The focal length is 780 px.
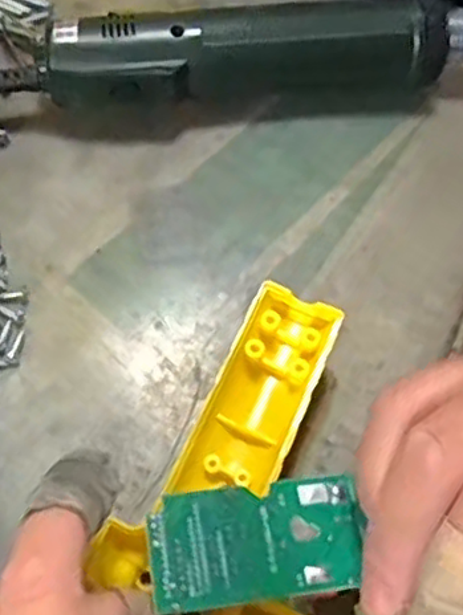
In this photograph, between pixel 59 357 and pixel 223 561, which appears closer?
pixel 223 561

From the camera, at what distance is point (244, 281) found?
0.33m

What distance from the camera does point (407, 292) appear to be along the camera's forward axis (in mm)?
332

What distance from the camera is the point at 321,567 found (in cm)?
24.0

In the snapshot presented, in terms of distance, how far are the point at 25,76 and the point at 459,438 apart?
0.820 ft

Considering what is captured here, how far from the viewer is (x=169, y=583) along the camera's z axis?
0.23m

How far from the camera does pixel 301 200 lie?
350mm

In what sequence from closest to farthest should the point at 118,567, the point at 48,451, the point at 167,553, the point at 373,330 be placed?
the point at 167,553 < the point at 118,567 < the point at 48,451 < the point at 373,330

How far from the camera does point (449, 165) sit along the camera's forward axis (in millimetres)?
372

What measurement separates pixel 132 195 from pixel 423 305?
0.14 metres

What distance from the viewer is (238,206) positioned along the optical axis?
0.35m

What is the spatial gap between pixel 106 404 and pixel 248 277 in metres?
0.08

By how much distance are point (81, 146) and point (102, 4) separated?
0.346 feet

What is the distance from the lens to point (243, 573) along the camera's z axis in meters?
0.23

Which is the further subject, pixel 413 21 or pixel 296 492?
pixel 413 21

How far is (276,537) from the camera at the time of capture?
9.46 inches

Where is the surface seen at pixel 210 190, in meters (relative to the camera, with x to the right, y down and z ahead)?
(-0.010, -0.053, 0.352)

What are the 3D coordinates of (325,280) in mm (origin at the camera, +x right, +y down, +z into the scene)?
(40, -12, 332)

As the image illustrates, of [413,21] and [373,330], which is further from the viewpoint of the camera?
[413,21]

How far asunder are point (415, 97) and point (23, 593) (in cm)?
29.2

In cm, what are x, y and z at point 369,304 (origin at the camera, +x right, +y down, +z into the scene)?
(5.7, -0.2, 32.8)

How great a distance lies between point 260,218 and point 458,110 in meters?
0.12

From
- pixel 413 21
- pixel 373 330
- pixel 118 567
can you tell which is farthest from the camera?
pixel 413 21
